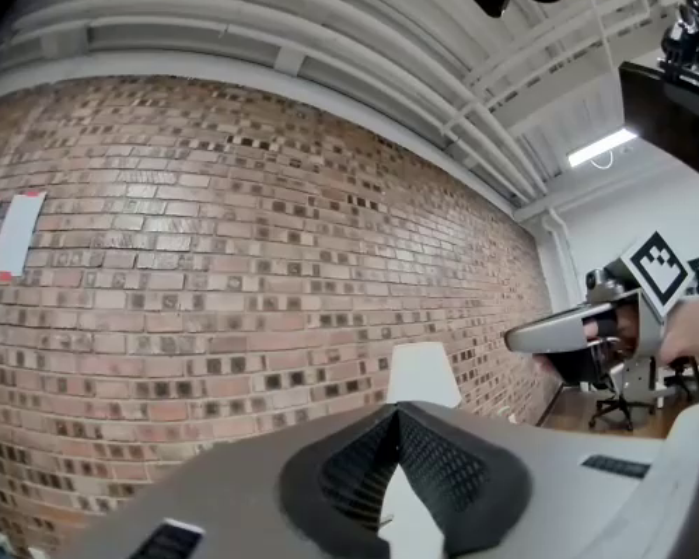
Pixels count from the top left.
3D dist pixel (x=394, y=147) to pixel (x=450, y=442)	147.1 centimeters.
pixel (x=490, y=439)-pixel (x=415, y=383) closer to camera	Pixel (x=490, y=439).
pixel (x=357, y=136) vs pixel (x=426, y=345) closest	Pixel (x=426, y=345).
pixel (x=450, y=442) distance from viewpoint	5.7 centimeters.
pixel (x=394, y=147) camera range	120.5 centimeters.
